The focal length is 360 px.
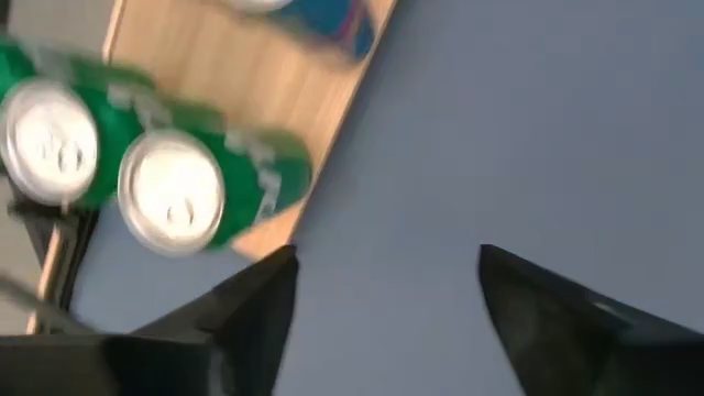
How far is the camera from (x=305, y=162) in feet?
0.818

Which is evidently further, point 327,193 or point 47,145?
point 327,193

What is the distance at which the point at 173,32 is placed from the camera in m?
0.263

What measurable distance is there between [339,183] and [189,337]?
0.822 feet

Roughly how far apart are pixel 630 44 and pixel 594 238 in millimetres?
144

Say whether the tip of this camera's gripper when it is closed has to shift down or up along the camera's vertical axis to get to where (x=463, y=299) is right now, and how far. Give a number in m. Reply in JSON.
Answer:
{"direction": "down", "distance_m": 0.064}

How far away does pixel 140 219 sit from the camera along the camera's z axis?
16.7cm

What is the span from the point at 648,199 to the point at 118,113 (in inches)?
13.70

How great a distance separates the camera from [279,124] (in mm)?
259

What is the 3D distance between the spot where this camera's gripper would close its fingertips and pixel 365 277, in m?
0.207

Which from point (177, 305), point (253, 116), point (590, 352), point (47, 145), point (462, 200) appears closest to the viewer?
point (590, 352)

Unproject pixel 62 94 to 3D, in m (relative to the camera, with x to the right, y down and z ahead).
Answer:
(-0.120, -0.044, 0.144)

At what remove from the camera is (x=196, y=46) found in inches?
10.31

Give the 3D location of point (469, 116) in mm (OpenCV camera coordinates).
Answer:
(90, -67, 280)

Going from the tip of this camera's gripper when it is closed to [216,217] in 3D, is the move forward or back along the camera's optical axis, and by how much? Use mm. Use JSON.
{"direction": "forward", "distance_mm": 52}

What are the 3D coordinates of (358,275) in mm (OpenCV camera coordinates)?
(2, 64, 312)

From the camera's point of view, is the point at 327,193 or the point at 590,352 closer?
the point at 590,352

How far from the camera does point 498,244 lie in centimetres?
29.1

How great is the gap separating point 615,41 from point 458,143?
13.0cm

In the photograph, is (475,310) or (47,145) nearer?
(47,145)

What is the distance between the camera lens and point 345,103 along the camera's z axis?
0.252 metres

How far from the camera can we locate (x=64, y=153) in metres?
0.150

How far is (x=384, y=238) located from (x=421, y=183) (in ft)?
0.184

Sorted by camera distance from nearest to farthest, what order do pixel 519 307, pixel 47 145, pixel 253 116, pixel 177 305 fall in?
pixel 519 307 < pixel 47 145 < pixel 253 116 < pixel 177 305

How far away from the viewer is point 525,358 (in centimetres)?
8.2

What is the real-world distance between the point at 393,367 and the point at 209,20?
321 millimetres

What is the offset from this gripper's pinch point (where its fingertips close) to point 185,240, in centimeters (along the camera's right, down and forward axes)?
(-9.0, -0.1, 5.6)
